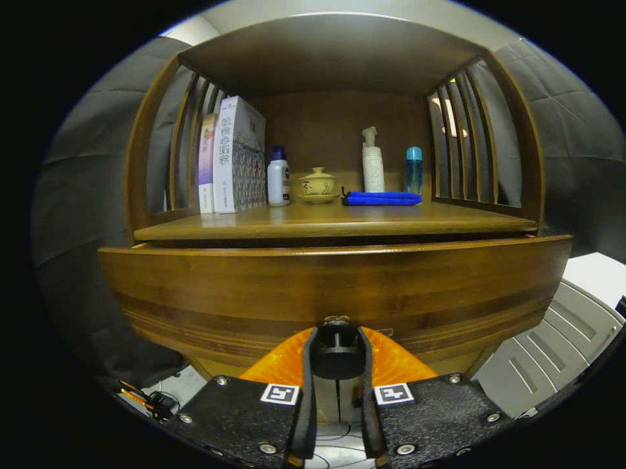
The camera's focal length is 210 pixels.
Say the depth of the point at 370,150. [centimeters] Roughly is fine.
Looks like 40 centimeters.
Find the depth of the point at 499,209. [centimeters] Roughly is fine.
About 23 centimeters from the camera.
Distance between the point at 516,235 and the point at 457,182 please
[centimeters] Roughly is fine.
Just about 24 centimeters.
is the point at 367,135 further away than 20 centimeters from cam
yes
